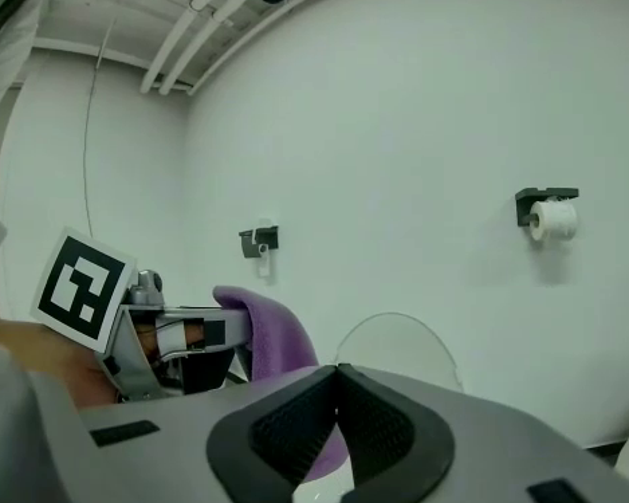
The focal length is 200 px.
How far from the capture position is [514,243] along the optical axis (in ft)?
1.395

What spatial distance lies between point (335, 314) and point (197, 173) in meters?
1.455

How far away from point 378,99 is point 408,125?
16.5cm

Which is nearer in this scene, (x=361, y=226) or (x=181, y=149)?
(x=361, y=226)

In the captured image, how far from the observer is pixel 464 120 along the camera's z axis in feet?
1.575

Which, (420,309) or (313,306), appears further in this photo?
(313,306)

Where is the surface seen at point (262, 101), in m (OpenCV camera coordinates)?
(-0.306, -0.836, 0.997)

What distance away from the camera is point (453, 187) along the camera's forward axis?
0.524 m

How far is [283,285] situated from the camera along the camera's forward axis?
3.144 ft

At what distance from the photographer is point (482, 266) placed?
48.4 centimetres

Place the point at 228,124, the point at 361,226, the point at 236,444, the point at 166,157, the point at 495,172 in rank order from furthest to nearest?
the point at 166,157
the point at 228,124
the point at 361,226
the point at 495,172
the point at 236,444

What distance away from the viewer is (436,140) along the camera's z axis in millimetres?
540

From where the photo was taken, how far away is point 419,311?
60.2 cm

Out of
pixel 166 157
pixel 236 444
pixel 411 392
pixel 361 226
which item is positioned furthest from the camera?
pixel 166 157

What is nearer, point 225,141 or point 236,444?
point 236,444

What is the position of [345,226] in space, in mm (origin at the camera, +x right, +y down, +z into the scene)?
(114, -96, 749)

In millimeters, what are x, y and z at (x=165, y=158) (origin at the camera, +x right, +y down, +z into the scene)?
(-1290, -805, 1504)

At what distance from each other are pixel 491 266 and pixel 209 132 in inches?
71.32

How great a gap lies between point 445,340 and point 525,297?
289 mm

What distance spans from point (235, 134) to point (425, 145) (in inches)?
42.65

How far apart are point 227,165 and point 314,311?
1.018m

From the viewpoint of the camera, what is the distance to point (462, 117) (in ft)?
1.588

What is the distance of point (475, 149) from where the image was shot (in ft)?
1.554
